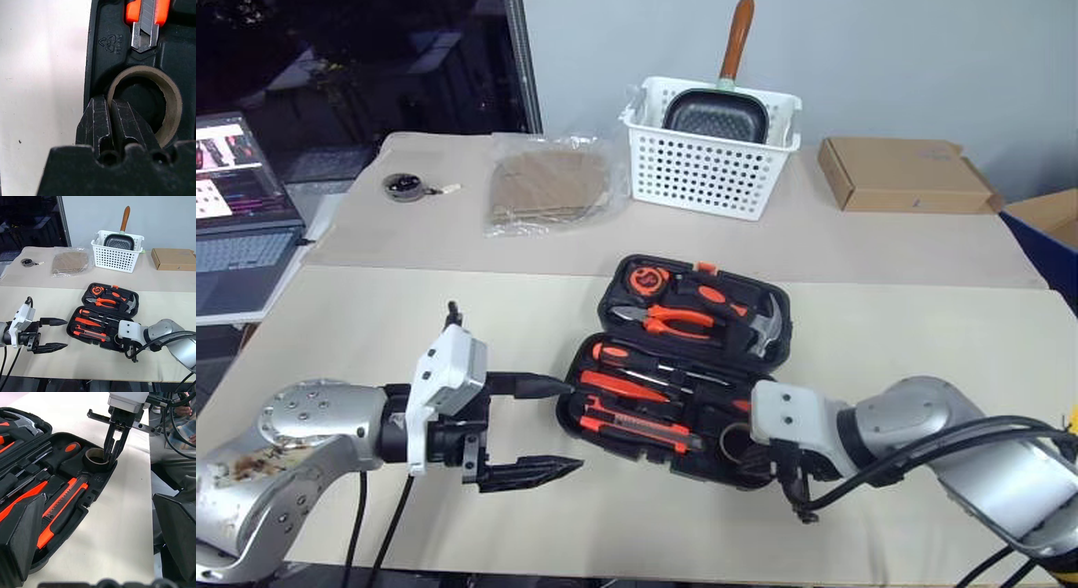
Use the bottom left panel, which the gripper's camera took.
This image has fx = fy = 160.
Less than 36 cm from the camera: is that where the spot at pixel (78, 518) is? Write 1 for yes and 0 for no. 1
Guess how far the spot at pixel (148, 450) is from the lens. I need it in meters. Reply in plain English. The spot at pixel (148, 450) has a depth from the camera of 0.391 m.
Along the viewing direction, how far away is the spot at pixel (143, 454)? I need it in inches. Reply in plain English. Looking through the camera, the spot at pixel (143, 454) is about 14.7 in away.
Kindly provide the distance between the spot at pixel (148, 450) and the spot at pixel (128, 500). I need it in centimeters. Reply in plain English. The distance of the spot at pixel (148, 450) from the spot at pixel (128, 500) is about 18.2 cm.
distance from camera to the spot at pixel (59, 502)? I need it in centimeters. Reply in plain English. The z-distance from the camera to the spot at pixel (59, 502) is 20.6 cm.
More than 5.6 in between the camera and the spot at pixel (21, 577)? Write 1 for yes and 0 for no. 0
